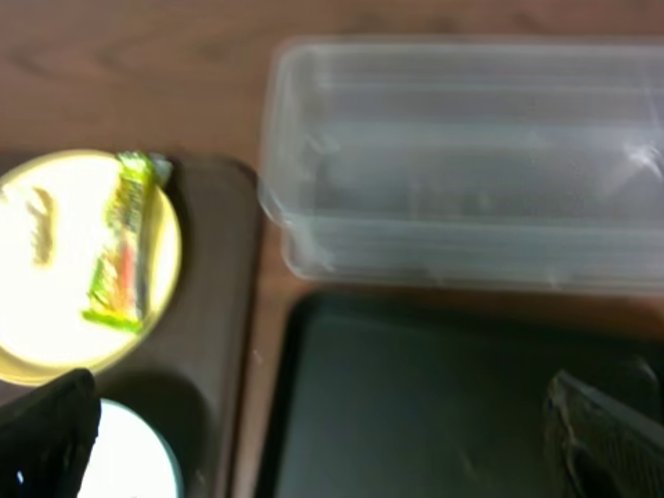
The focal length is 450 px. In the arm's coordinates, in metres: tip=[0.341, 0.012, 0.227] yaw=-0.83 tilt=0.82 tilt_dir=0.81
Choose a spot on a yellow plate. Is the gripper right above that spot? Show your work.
Yellow plate: pixel (11, 303)
Spot straight below the gripper: (341, 424)
Error right in the picture ≈ -0.259 m
Error up in the picture ≈ 0.086 m
Picture right, in the arm's axes = (cos(yaw), sin(yaw)) = (cos(-0.83), sin(-0.83)) = (0.675, -0.738)
Picture up, in the arm's axes = (-sin(yaw), cos(yaw)) = (0.738, 0.675)
Move = error right × picture right + error up × picture up = -0.259 × (0.675, -0.738) + 0.086 × (0.738, 0.675) = (-0.111, 0.249) m
Target = tip + move = (0.341, 0.012) + (-0.111, 0.249) = (0.230, 0.261) m
Length of the move = √((-0.111)² + 0.249²) = 0.273 m
Lined up (within 0.02 m)? 0.273 ≥ 0.02, so no
